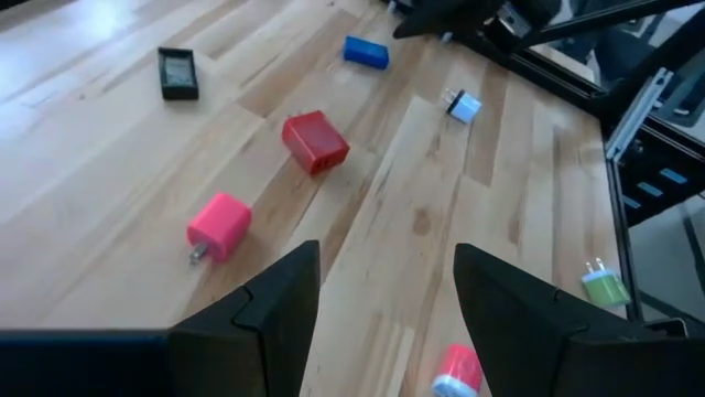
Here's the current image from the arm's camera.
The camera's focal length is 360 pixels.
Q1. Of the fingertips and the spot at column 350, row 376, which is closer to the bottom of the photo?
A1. The spot at column 350, row 376 is closer to the bottom edge than the fingertips.

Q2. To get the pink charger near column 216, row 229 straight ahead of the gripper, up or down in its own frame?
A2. Move the gripper down.

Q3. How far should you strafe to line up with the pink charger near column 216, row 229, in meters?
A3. My estimate is 0.113 meters left.

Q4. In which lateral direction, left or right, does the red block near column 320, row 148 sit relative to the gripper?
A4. I'm going with left.

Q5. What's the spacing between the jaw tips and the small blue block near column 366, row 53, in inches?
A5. 17.2 inches in a straight line.

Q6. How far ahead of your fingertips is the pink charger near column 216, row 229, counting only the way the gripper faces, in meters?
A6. That'd be 0.144 meters.

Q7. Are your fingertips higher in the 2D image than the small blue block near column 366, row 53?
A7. No.

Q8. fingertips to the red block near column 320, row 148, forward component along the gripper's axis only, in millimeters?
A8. 252 millimeters more.

